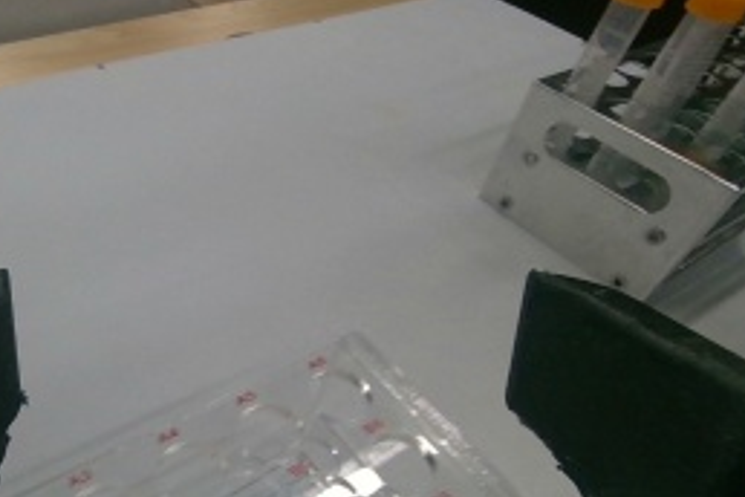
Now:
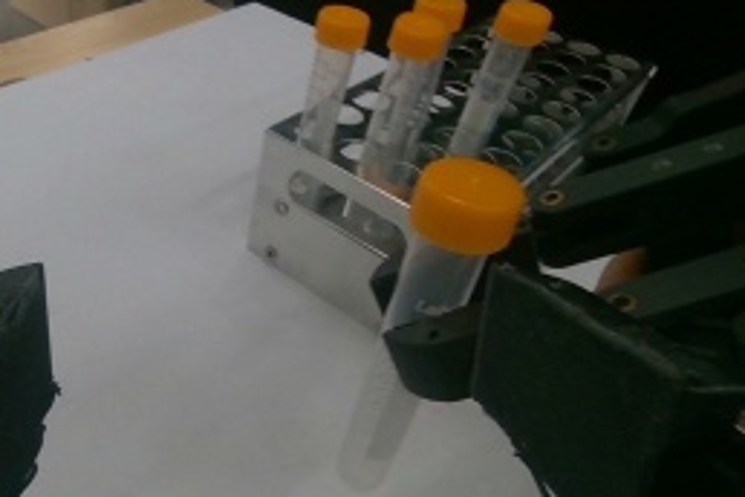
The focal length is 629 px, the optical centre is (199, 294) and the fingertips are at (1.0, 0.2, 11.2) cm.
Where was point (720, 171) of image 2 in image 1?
out of view
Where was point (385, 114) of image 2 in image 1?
[663, 76]
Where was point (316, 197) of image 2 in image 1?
[567, 152]
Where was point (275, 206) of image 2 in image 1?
[524, 156]
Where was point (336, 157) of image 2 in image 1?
[607, 113]
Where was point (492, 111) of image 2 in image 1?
out of view
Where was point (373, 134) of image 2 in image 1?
[642, 96]
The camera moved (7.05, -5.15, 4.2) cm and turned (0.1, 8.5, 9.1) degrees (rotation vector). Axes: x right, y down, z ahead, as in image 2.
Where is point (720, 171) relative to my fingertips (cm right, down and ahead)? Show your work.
Match in image 1: out of view, so can't triangulate
Estimated depth ~ 14.5 cm
Right of the camera ~ 12.2 cm
Down from the camera ~ -2.9 cm
Offset = (right, down, depth) - fingertips = (12.2, -2.9, 14.5) - (1.0, 0.2, 11.2) = (11.2, -3.1, 3.3) cm
Would the fingertips close on that exact spot? no
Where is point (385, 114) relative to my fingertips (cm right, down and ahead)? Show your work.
Match in image 1: (663, 76)
Lens distortion: small
With the camera's turn undone = (663, 76) rotated by (-0.1, -8.5, -9.1) degrees = (497, 38)
Disparity in x = 497 - 385 = 112 px
Pixels from centre = 497 - 199 = 298 px
Depth = (focal length * move right - pixels from centre * move ahead) / disparity = (629 * 7.05 - 298 * 4.2) / 112 = (4434.45 - 1251.6) / 112 = 3182.85 / 112 = 28.4 cm
Right of the camera = (x - centre x) * depth / focal length = (385 - 199) * 28.4 / 629 = 8.4 cm
Down from the camera = (y - centre y) * depth / focal length = (114 - 294) * 28.4 / 629 = -8.1 cm
Offset = (right, down, depth) - fingertips = (8.4, -8.1, 28.4) - (1.0, 0.2, 11.2) = (7.4, -8.3, 17.2) cm
Would the fingertips close on that exact spot? no
